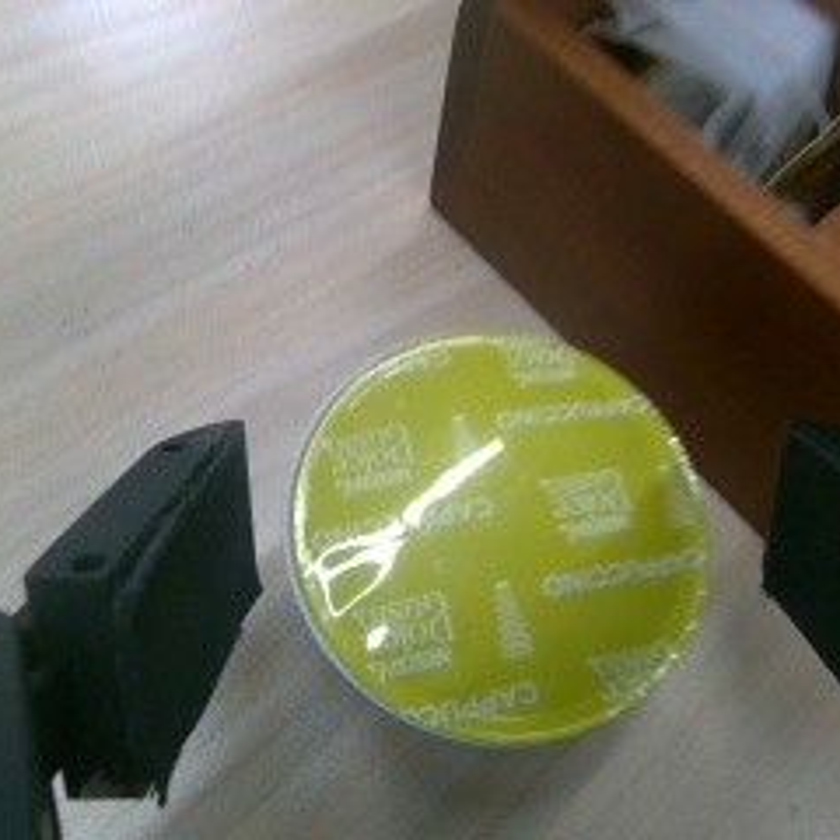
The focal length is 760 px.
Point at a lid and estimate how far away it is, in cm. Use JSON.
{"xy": [495, 512], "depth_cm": 8.5}
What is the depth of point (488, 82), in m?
0.124
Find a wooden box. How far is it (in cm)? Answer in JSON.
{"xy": [712, 288], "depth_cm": 11.2}
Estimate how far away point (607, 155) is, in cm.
11.3
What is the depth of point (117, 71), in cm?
16.6
